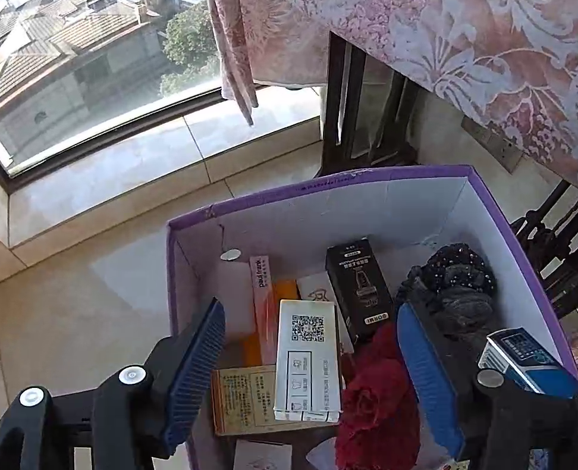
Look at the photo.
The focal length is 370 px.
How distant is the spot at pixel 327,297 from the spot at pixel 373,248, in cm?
6.3 cm.

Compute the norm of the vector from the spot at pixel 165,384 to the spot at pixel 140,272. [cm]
81.7 cm.

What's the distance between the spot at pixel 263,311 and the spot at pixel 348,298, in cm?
6.7 cm.

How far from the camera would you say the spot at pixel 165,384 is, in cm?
7.5 cm.

